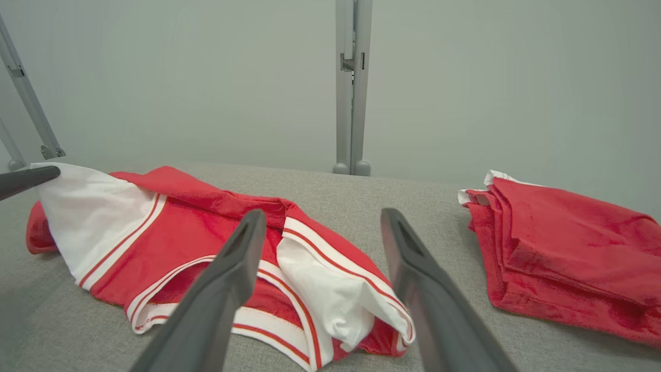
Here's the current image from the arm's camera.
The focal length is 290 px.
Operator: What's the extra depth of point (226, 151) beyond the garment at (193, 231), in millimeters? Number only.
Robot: 498
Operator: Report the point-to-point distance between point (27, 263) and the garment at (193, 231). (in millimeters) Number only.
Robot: 185
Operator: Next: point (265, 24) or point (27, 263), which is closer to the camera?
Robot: point (27, 263)
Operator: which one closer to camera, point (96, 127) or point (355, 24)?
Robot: point (355, 24)
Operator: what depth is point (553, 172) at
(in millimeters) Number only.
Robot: 692
